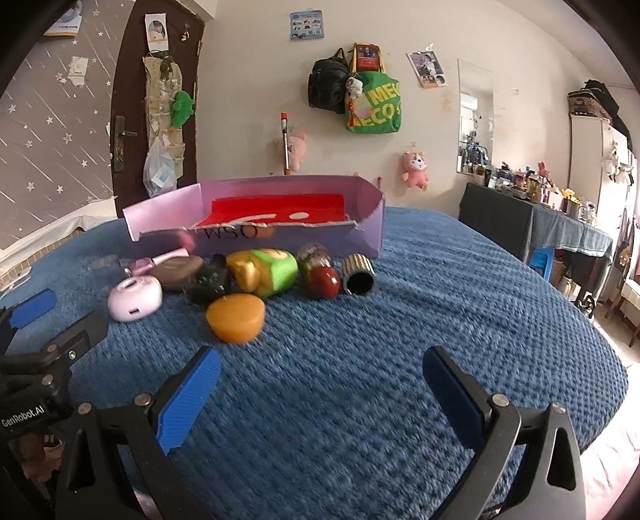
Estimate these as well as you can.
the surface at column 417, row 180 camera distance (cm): 130.8
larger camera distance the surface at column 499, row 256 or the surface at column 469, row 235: surface at column 469, row 235
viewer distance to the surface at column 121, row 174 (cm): 71.7
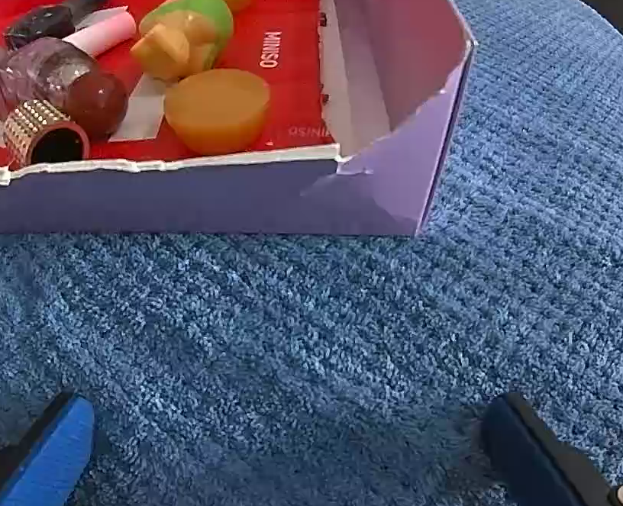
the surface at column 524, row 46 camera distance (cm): 23.7
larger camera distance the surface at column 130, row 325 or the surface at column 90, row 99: surface at column 90, row 99
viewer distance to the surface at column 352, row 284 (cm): 13.1
